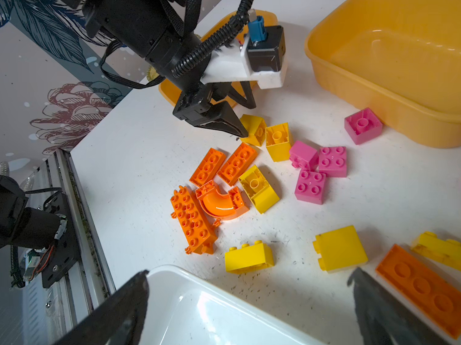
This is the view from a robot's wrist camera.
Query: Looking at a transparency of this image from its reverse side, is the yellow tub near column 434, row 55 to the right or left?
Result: Left
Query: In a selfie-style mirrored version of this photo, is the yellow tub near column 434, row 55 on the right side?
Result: No
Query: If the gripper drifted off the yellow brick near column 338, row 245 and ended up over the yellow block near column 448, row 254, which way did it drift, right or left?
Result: Right
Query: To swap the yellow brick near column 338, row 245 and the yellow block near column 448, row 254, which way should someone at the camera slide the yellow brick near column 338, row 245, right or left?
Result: Right
